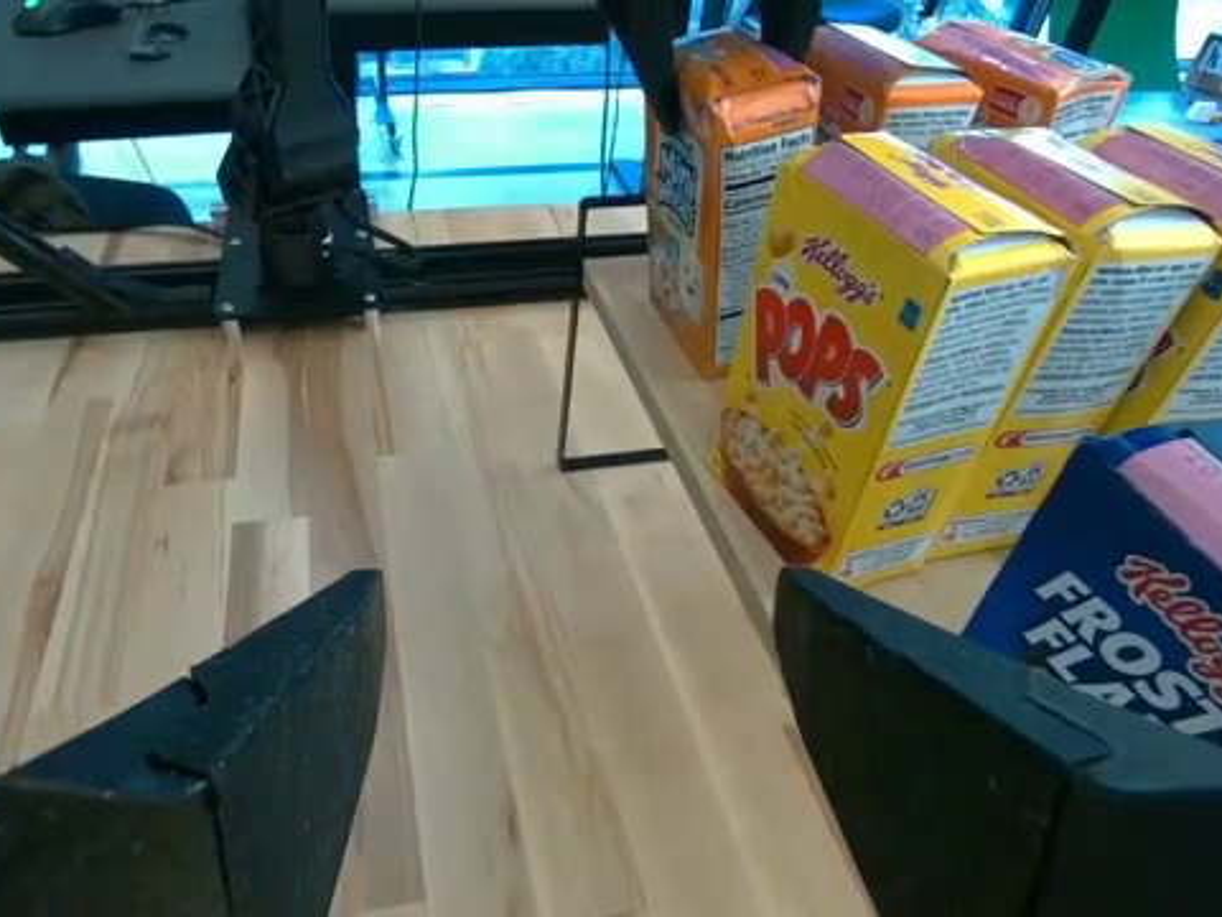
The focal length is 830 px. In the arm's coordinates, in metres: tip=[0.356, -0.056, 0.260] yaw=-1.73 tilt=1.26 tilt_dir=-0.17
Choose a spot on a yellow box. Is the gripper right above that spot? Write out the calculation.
Yellow box: at (1144, 240)
Going straight down, the gripper lands: below the image
Gap right in the image ≈ 0.149 m
Gap up in the image ≈ 0.122 m
Image right, in the arm's axes = (cos(yaw), sin(yaw)) = (cos(-1.73), sin(-1.73)) = (-0.159, -0.987)
Image up, in the arm's axes = (-sin(yaw), cos(yaw)) = (0.987, -0.159)
Move = gap right · image right + gap up · image up = 0.149 · (-0.159, -0.987) + 0.122 · (0.987, -0.159) = (0.097, -0.166) m
Goal = tip + move = (0.356, -0.056) + (0.097, -0.166) = (0.453, -0.222) m
Distance to move = √(0.097² + (-0.166)²) = 0.192 m
Lined up (within 0.02 m)? 0.192 ≥ 0.02, so no
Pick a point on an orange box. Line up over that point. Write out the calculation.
Orange box: at (1052, 90)
Going straight down, the gripper lands: below the image
Gap right in the image ≈ 0.190 m
Gap up in the image ≈ 0.250 m
Image right, in the arm's axes = (cos(yaw), sin(yaw)) = (cos(-1.73), sin(-1.73)) = (-0.159, -0.987)
Image up, in the arm's axes = (-sin(yaw), cos(yaw)) = (0.987, -0.159)
Move = gap right · image right + gap up · image up = 0.190 · (-0.159, -0.987) + 0.250 · (0.987, -0.159) = (0.217, -0.227) m
Goal = tip + move = (0.356, -0.056) + (0.217, -0.227) = (0.573, -0.283) m
Distance to move = √(0.217² + (-0.227)²) = 0.314 m
Lined up before moving (within 0.02 m)? 0.314 ≥ 0.02, so no
